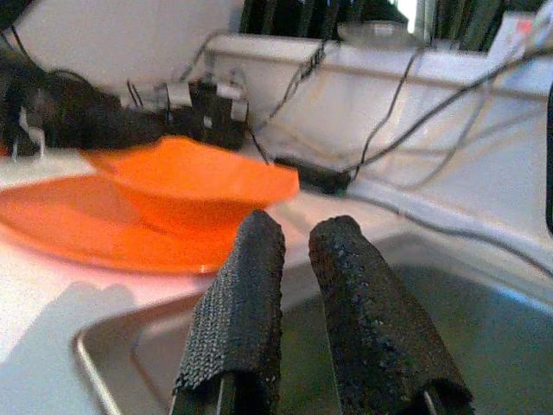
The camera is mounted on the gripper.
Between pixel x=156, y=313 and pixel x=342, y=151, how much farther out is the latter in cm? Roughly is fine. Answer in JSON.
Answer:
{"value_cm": 38}
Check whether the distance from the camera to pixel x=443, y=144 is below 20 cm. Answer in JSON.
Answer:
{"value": false}
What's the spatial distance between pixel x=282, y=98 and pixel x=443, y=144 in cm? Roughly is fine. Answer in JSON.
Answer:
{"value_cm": 33}
